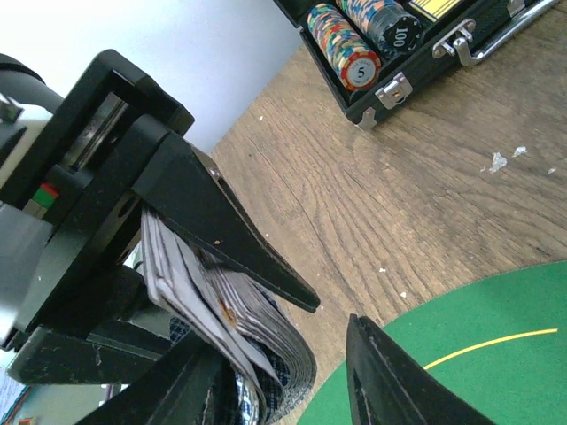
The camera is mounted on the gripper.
Please compute the straight-line distance between the surface at 315,399 and the surface at 34,32. 0.541 meters
How far away from the viewer does the surface at 320,177 sit? 0.360 meters
Between the surface at 502,303 and the surface at 418,237, what's the distance? 0.072 meters
Of the two, the surface at 502,303 and the surface at 315,399, which one is farther back? the surface at 315,399
From where this photo was taken, how far away is the surface at 34,32? 0.442 meters
How far apart are the surface at 414,325 and the surface at 205,259 in real space, point to point? 0.187 meters
